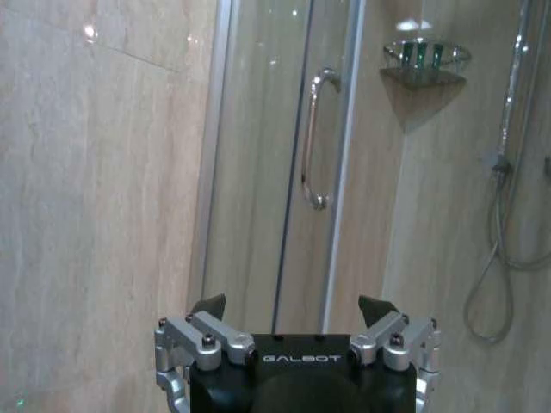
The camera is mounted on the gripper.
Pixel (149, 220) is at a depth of 70 centimeters.
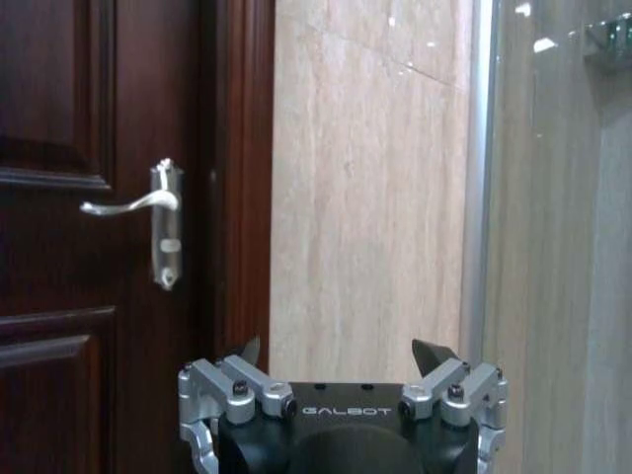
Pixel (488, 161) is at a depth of 71 centimeters.
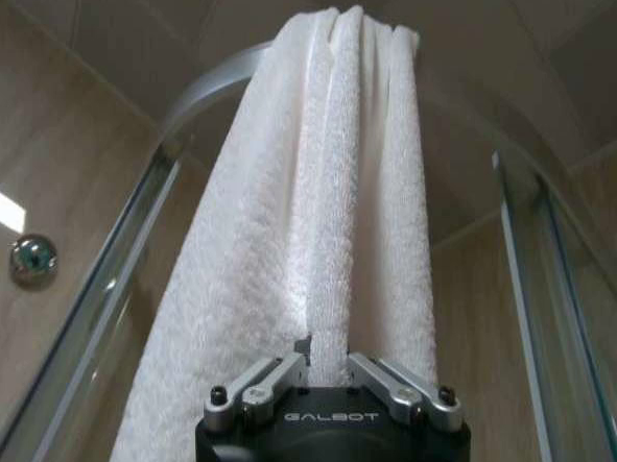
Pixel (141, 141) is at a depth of 104 centimeters.
